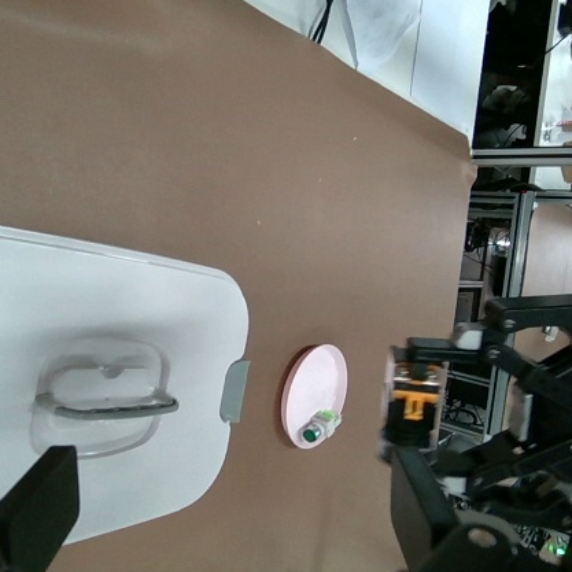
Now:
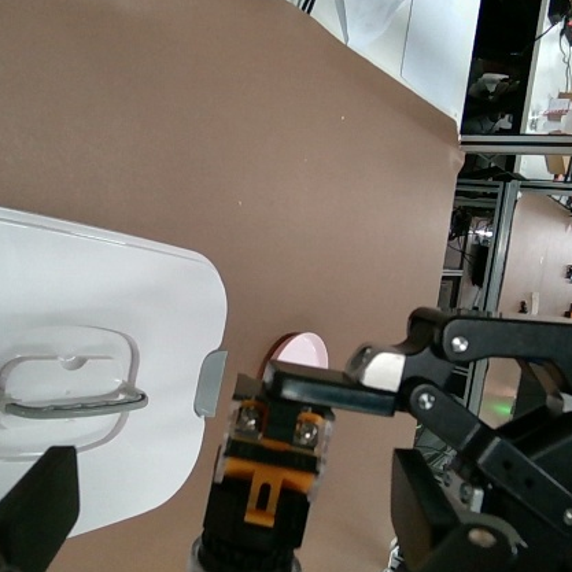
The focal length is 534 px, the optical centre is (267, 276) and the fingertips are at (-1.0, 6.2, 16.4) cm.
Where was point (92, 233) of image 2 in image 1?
[125, 255]
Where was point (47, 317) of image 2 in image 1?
[88, 330]
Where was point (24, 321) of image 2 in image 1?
[68, 334]
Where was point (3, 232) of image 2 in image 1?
[49, 256]
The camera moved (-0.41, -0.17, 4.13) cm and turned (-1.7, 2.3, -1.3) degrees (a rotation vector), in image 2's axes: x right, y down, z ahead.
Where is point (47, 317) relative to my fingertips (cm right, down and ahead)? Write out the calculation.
Match in image 1: (88, 330)
Lens distortion: small, but the parallax is too slight for a reliable depth
Estimated depth ~ 35.7 cm
Right of the camera = (x - centre x) * depth / focal length = (47 - 267) * 35.7 / 534 = -14.7 cm
Down from the camera = (y - centre y) * depth / focal length = (317 - 276) * 35.7 / 534 = 2.7 cm
From the fingertips = (right, down, depth) - fingertips = (-14.7, 2.7, 35.7) - (-1.0, 6.2, 16.4) = (-13.7, -3.5, 19.3) cm
Is that point where the fingertips would close? no
